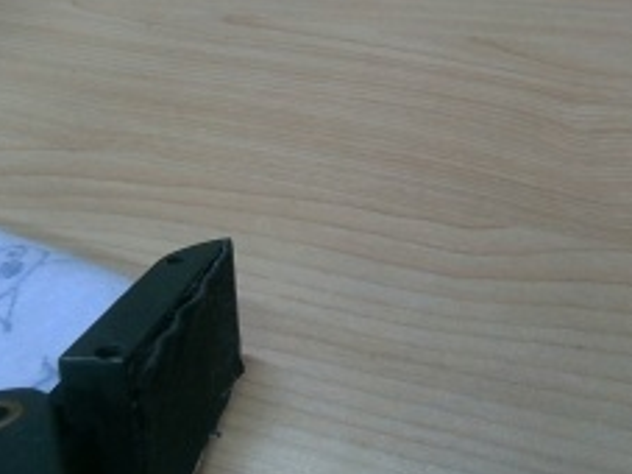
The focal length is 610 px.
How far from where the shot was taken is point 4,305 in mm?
164

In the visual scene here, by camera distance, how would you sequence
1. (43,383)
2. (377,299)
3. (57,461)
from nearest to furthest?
(57,461) → (43,383) → (377,299)

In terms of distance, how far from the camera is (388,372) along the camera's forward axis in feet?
0.518

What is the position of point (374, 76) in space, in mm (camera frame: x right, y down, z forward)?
(24, -63, 238)

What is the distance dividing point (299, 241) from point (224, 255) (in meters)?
0.098

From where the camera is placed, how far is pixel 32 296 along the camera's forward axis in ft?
0.535

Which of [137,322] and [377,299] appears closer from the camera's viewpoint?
[137,322]

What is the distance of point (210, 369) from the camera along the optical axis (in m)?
0.089

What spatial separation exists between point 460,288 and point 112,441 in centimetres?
11.8

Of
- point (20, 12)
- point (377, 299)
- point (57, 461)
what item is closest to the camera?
point (57, 461)

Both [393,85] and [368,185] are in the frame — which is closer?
[368,185]

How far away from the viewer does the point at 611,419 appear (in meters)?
0.137

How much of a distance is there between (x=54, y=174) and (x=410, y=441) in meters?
0.168

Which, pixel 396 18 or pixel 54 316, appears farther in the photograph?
pixel 396 18

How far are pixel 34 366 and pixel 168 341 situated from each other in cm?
9.0

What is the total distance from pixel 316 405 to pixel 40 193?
13.8 cm

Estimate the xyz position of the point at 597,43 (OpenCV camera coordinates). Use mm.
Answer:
(110, -76, 225)

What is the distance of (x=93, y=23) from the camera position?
0.305 meters

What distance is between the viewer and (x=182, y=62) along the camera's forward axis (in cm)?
27.0

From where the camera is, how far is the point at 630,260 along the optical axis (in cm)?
16.2

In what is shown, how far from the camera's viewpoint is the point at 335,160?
0.697 ft

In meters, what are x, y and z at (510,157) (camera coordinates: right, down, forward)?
(0.066, -0.027, 0.197)

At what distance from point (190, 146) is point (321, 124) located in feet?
0.162
